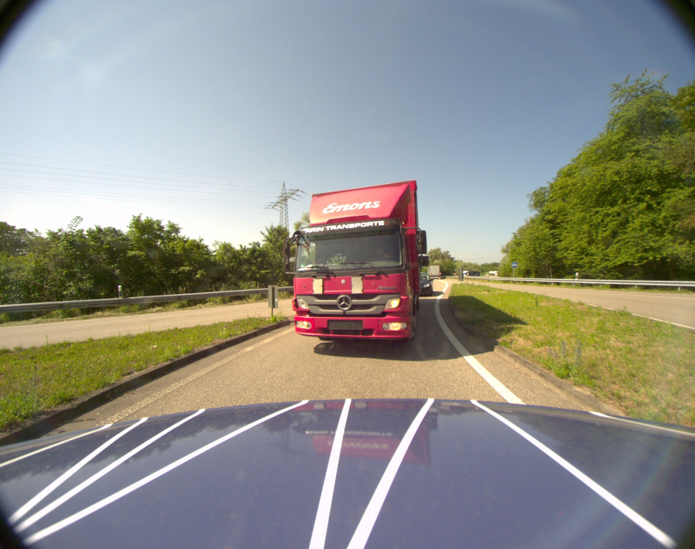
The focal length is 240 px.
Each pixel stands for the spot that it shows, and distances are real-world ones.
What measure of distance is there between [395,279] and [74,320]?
14102 mm

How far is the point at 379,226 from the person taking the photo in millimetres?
4468

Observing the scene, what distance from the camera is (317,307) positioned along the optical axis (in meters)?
4.39

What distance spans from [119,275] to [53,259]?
10.1 ft

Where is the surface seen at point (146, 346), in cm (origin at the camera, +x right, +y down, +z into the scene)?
(-478, 163, 576)

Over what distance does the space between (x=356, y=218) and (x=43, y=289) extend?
2406 cm

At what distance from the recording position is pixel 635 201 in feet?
76.5

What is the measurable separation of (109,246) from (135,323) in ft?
33.1

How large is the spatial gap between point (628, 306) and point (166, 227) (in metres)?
25.5

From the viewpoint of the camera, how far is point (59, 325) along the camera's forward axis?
9.72 meters

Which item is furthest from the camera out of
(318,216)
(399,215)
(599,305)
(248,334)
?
(599,305)

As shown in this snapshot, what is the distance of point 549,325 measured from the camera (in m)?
6.27

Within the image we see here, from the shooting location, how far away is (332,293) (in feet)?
13.9

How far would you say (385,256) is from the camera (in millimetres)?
5341

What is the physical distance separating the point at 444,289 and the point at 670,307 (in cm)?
1258

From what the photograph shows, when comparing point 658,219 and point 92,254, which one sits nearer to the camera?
point 92,254

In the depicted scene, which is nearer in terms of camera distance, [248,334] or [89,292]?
[248,334]

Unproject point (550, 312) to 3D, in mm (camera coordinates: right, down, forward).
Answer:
(6584, 1160, 7982)

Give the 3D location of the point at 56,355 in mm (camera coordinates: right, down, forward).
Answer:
(-6393, 1703, 5335)

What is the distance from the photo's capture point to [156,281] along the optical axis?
20.3m

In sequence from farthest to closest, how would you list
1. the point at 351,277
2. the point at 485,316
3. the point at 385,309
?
the point at 485,316, the point at 351,277, the point at 385,309

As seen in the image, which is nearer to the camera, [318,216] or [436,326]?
[318,216]

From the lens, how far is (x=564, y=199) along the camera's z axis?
3358 cm
